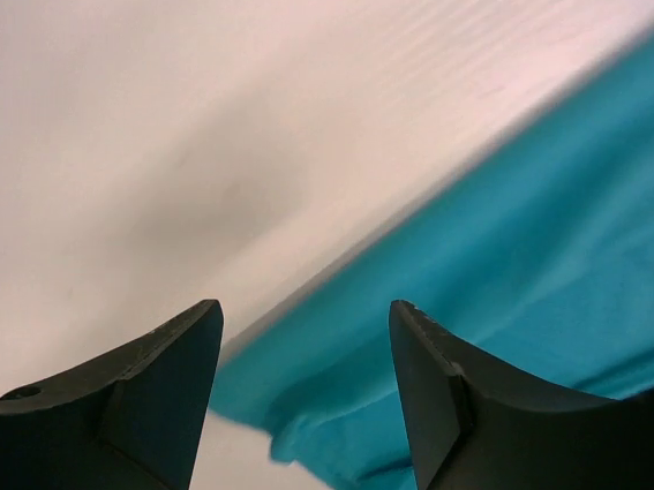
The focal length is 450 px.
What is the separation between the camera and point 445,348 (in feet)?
0.321

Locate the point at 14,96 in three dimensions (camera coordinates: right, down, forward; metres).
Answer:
(-0.129, -0.061, 0.183)

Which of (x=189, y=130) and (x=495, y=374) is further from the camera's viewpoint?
(x=189, y=130)

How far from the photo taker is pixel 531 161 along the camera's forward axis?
8.00 inches

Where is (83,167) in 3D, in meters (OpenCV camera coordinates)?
(-0.108, -0.034, 0.197)

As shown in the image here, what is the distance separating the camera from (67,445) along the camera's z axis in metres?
0.060

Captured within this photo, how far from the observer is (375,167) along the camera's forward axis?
0.667 feet

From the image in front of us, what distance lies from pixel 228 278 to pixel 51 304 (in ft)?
0.312

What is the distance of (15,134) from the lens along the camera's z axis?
18.9 centimetres

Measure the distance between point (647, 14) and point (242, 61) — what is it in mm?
159

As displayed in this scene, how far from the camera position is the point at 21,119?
187 millimetres

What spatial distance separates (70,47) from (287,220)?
0.112m

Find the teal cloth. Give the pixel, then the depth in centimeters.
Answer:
(523, 243), 21.8 centimeters

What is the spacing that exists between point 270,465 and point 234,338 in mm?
105

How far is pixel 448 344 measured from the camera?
0.100 m

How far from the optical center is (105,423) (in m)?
0.070

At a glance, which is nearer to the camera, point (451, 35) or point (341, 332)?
point (451, 35)
